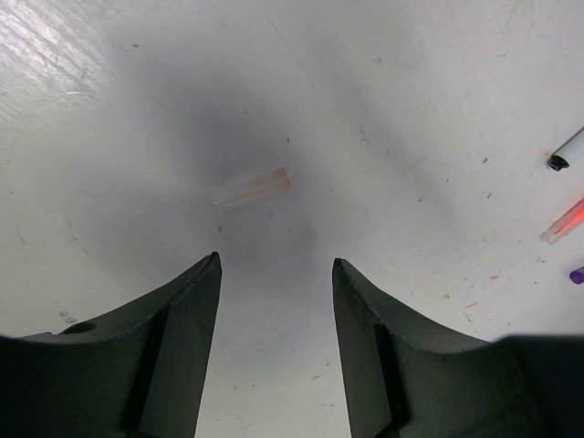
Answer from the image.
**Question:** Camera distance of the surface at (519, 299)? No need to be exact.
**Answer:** 11in or so.

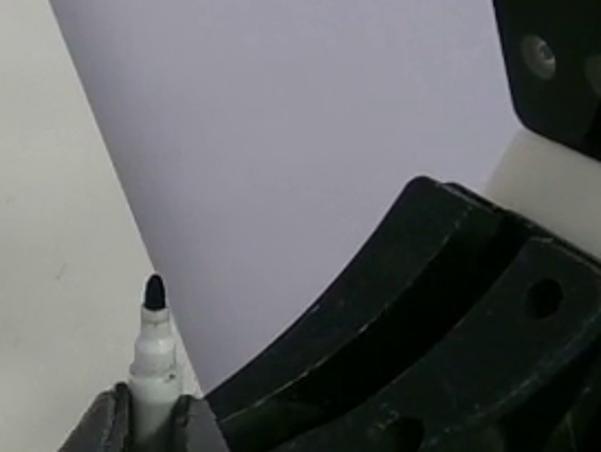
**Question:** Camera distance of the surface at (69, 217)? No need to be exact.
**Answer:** 26in or so.

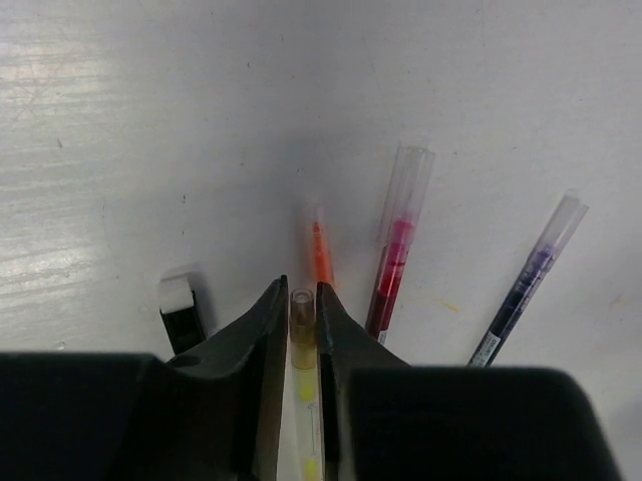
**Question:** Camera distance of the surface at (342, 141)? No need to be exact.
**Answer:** 6in or so.

